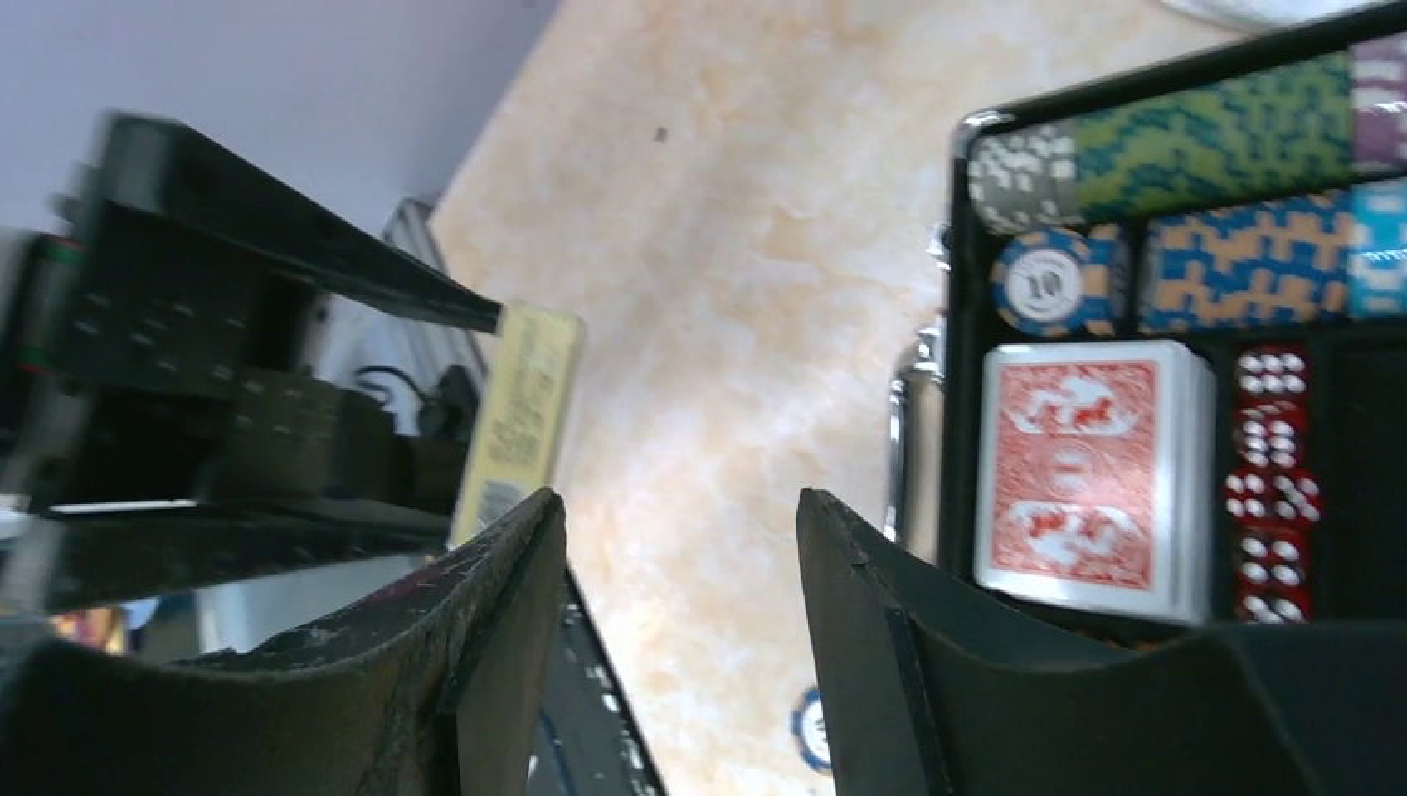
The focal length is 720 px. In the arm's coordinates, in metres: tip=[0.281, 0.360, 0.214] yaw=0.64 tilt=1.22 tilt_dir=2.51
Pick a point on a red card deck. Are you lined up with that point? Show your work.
Red card deck: pixel (1097, 448)
Where the gripper would land if lowered vertically: (957, 540)
Offset right in the image ≈ 0.051 m
Offset up in the image ≈ 0.030 m
Image right, in the arm's axes = (cos(yaw), sin(yaw)) = (cos(0.64), sin(0.64)) = (0.802, 0.597)
Image up, in the arm's axes = (-sin(yaw), cos(yaw)) = (-0.597, 0.802)
Move = offset right * image right + offset up * image up = 0.051 * (0.802, 0.597) + 0.030 * (-0.597, 0.802) = (0.023, 0.055) m
Goal = tip + move = (0.281, 0.360) + (0.023, 0.055) = (0.304, 0.415) m
Length of the move = sqrt(0.023^2 + 0.055^2) = 0.060 m
Lined up (within 0.02 m)? 0.060 >= 0.02, so no
